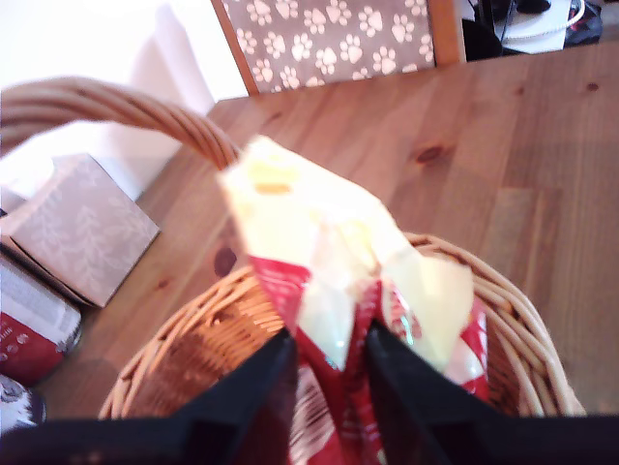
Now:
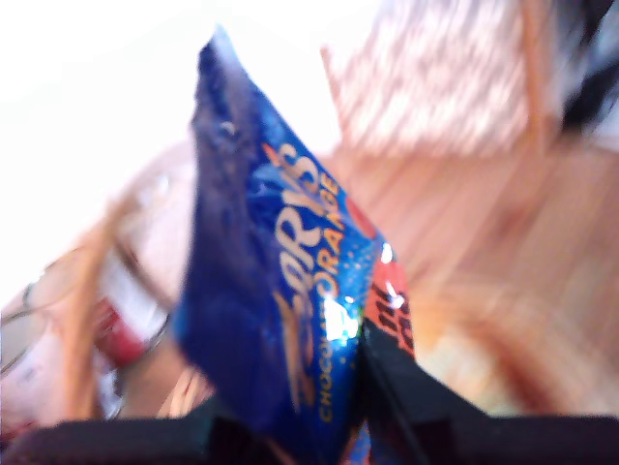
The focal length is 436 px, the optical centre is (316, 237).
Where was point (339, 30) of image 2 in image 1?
out of view
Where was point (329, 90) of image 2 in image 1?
[225, 37]
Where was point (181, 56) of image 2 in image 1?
[40, 9]
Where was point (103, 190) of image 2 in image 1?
out of view
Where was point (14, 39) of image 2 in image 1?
out of view
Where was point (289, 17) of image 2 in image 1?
out of view
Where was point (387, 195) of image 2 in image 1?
[305, 144]
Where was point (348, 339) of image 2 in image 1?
moved
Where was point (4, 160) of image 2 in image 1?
out of view
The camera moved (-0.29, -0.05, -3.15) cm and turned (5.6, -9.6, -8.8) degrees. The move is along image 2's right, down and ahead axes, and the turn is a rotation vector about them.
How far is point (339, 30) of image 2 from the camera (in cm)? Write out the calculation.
Match in image 1: out of view, so can't triangulate
Estimated depth ≈ 63.0 cm
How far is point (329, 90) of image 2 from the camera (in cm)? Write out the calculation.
Match in image 1: (225, 37)
Lens distortion: small
With the camera's turn undone = (225, 37) rotated by (-5.6, 9.6, 8.8) degrees = (328, 84)
Disparity in y = 84 - 90 = -6 px, too small to triangulate
Estimated depth ≈ 68.8 cm
